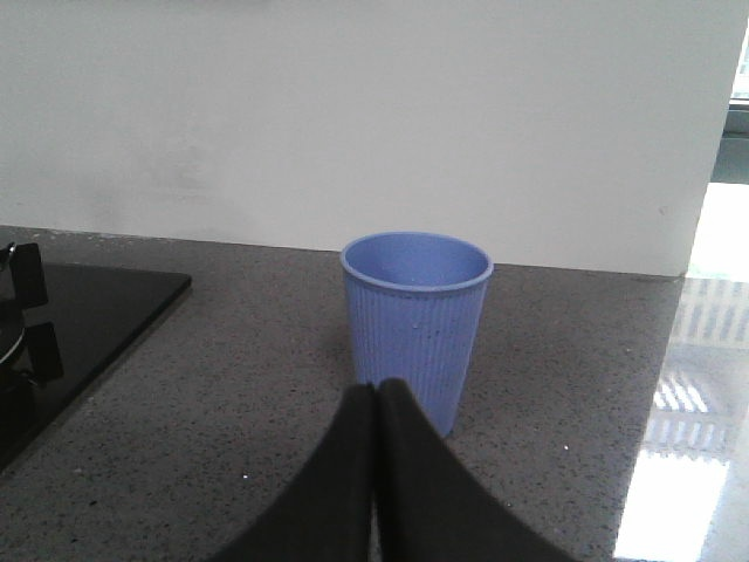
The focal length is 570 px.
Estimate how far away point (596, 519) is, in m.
0.283
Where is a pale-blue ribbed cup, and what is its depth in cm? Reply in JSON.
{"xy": [425, 292], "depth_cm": 26.4}
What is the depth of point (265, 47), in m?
0.532
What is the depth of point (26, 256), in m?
0.408
